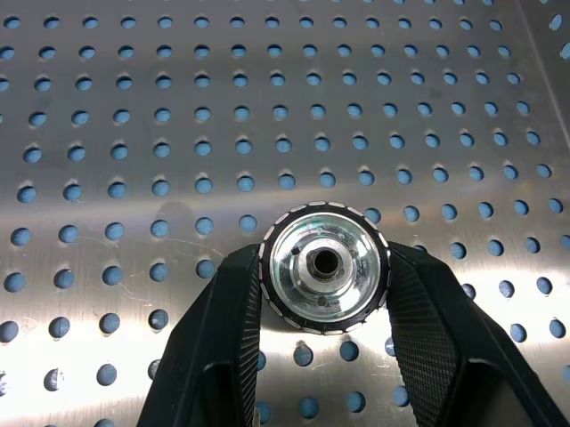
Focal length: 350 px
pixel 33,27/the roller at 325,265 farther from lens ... pixel 33,27
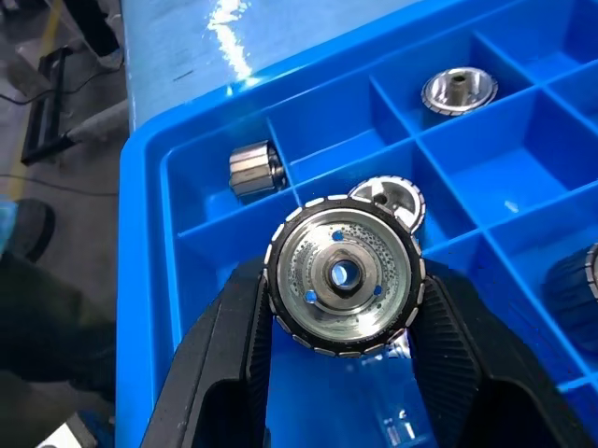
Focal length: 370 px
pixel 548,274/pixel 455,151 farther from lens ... pixel 455,151
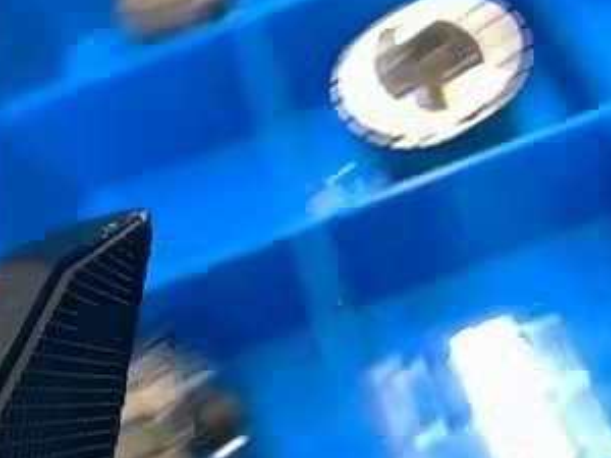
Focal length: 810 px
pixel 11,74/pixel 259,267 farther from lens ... pixel 11,74
